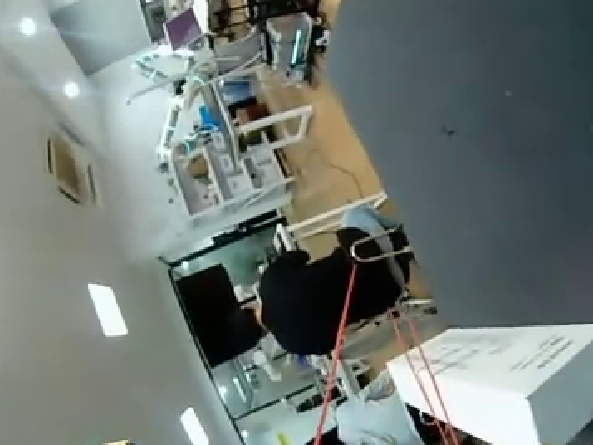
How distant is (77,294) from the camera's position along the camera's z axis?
2.853 meters

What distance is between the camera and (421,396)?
0.340 m

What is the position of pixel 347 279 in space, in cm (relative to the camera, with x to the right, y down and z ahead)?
(22.0, 24.3, 147.3)

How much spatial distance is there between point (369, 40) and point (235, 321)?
1482 mm

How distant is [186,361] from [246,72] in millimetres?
4554

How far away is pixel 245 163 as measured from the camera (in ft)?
15.652

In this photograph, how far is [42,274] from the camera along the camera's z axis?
7.750 ft

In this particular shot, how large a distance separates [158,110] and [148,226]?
5.955 feet

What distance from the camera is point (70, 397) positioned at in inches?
78.92

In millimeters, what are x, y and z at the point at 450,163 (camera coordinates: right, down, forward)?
(161, -69, 347)

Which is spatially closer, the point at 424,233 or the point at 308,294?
the point at 424,233

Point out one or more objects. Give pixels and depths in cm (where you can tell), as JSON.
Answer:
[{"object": "white block", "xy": [527, 379], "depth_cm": 18.3}, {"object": "tape", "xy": [331, 394]}]

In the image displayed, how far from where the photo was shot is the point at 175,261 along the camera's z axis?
591.8cm

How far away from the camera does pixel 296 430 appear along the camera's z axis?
5.138 meters

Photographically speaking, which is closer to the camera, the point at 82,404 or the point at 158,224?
the point at 82,404

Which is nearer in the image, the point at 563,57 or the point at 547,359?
the point at 563,57

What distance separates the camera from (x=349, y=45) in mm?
456

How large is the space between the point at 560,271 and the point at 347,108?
15.82 inches
